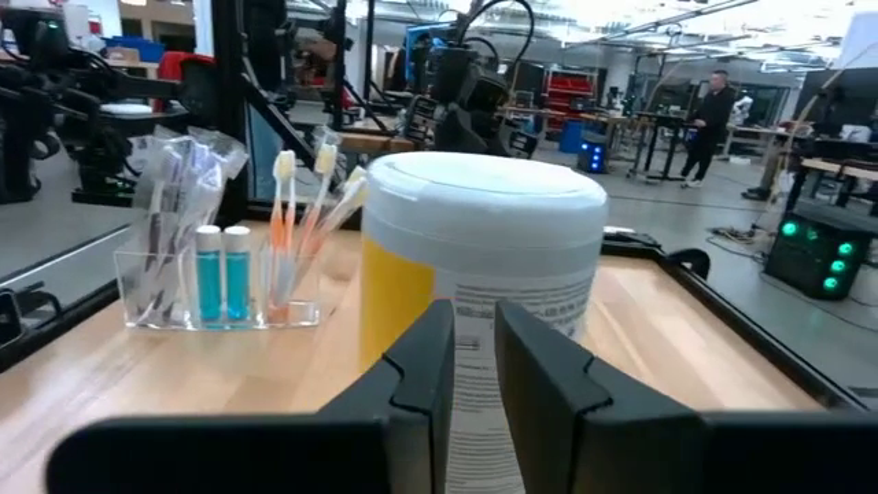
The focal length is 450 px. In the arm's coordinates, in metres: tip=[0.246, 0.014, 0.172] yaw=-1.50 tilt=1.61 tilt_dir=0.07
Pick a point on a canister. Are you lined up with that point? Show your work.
Canister: pixel (483, 224)
Going straight down, the gripper lands: below the picture
Error right in the picture ≈ 0.005 m
Error up in the picture ≈ 0.050 m
Picture right, in the arm's axes = (cos(yaw), sin(yaw)) = (cos(-1.50), sin(-1.50)) = (0.071, -0.997)
Picture up, in the arm's axes = (-sin(yaw), cos(yaw)) = (0.997, 0.071)
Move = error right · picture right + error up · picture up = 0.005 · (0.071, -0.997) + 0.050 · (0.997, 0.071) = (0.050, -0.001) m
Goal = tip + move = (0.246, 0.014) + (0.050, -0.001) = (0.296, 0.013) m
Length of the move = √(0.050² + (-0.001)²) = 0.050 m
Lined up (within 0.02 m)? 0.050 ≥ 0.02, so no
